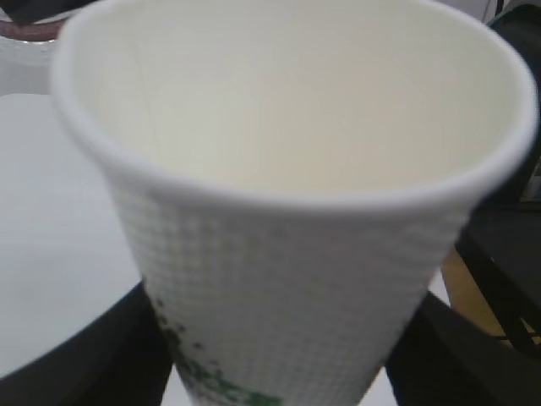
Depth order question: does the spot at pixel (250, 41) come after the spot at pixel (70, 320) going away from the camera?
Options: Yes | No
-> No
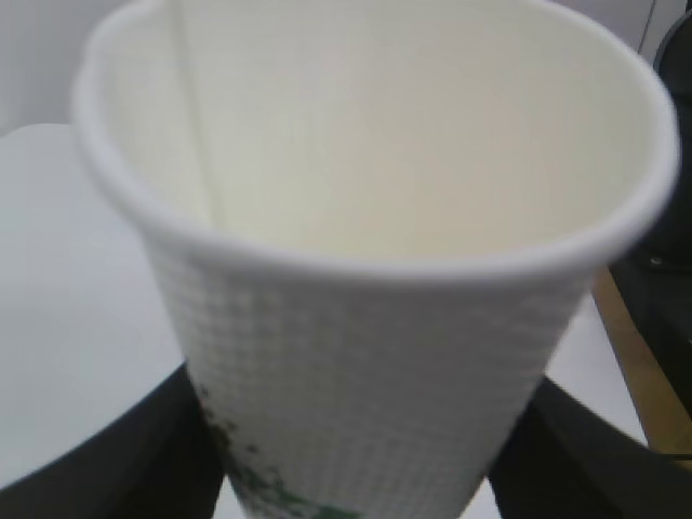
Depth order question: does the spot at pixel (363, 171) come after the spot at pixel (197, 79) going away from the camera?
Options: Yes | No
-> Yes
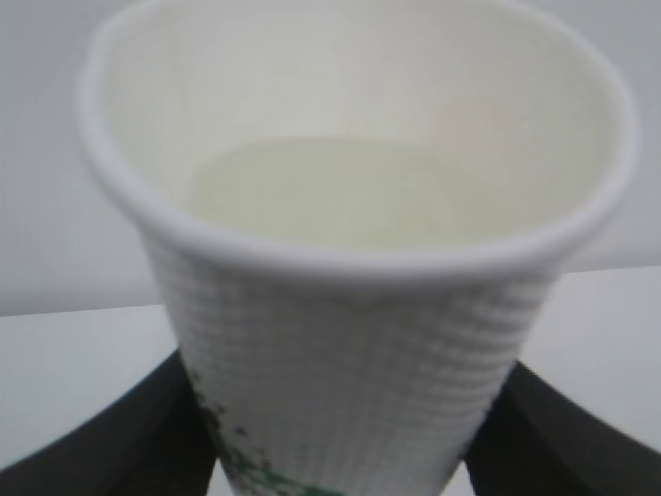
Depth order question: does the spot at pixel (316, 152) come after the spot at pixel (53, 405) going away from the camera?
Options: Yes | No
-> No
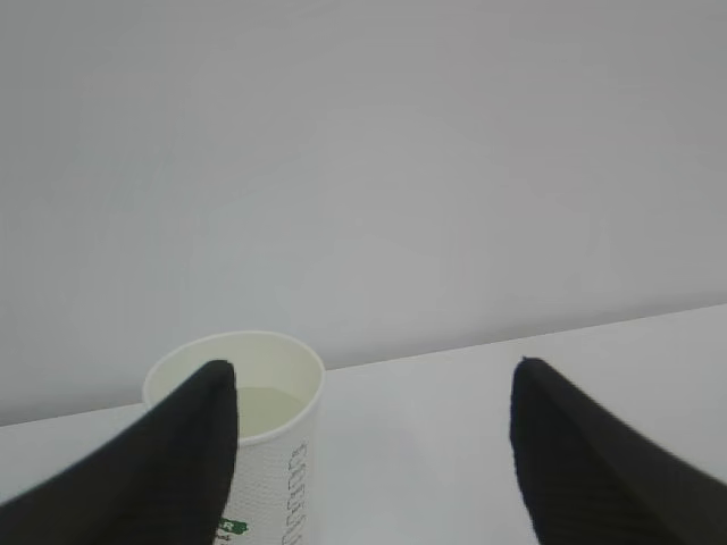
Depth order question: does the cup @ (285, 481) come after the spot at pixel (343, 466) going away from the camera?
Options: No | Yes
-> No
